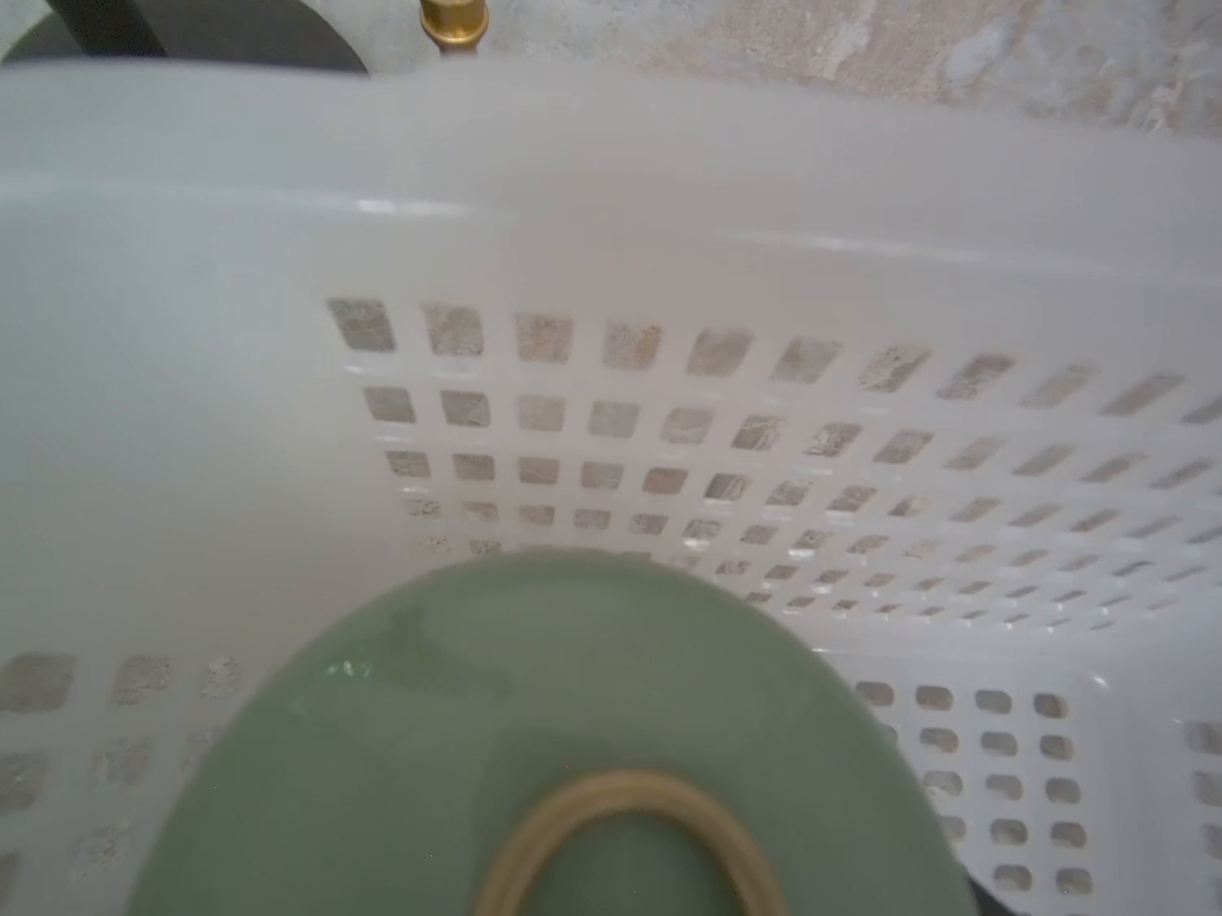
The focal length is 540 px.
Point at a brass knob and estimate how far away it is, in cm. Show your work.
Position in the image: (454, 31)
Endpoints: (421, 21), (488, 21)
Size in pixels = 488 - 421 = 67 px
Actual size ≈ 1.7 cm
Depth = focal length × actual size / size in pixels = 540 × 1.7 / 67 = 13.7 cm
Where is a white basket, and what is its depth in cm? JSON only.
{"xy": [947, 376], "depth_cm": 6.0}
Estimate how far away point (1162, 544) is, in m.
0.086
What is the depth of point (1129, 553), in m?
0.090
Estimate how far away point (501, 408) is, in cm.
6.6
